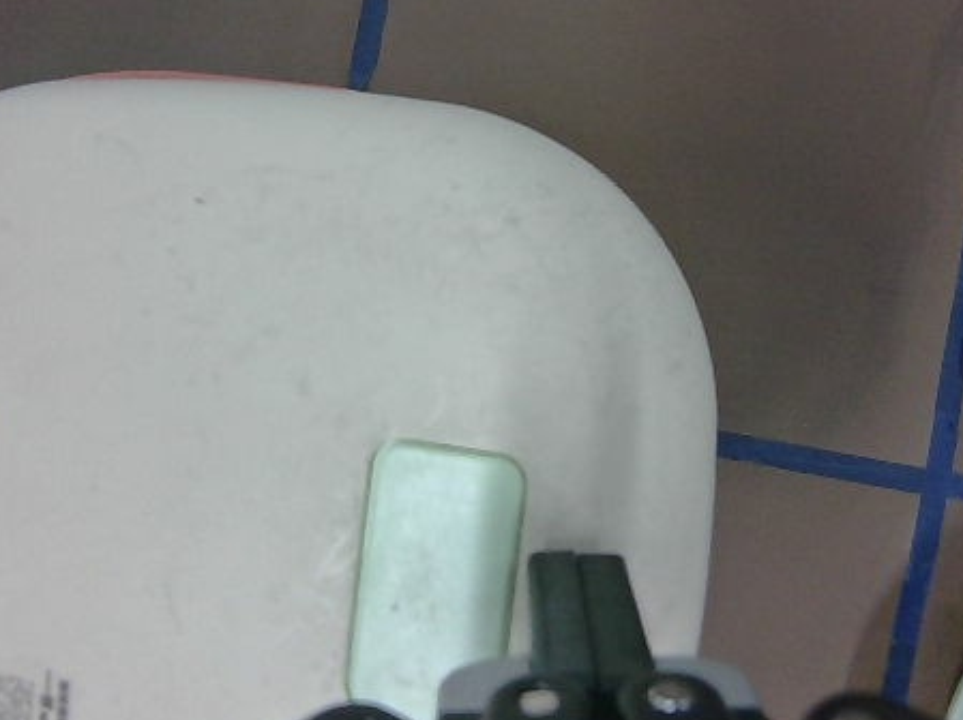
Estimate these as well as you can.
the button at (436, 566) fingertip range	4 centimetres
